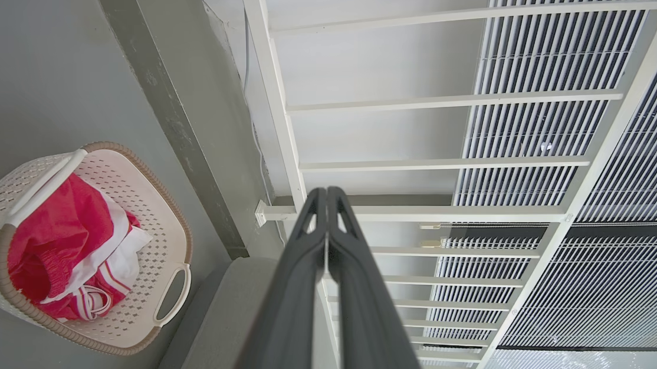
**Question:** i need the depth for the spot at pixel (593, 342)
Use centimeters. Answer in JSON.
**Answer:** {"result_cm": 154.0}

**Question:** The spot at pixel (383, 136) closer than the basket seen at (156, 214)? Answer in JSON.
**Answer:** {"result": false}

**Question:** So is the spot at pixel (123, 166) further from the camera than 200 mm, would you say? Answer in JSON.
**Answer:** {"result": true}

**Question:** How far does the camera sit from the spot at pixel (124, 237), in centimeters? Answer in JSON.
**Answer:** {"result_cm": 47.2}

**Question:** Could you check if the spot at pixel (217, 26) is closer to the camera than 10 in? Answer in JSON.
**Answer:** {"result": false}

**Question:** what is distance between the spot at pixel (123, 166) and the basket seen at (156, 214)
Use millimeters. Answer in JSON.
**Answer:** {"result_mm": 122}

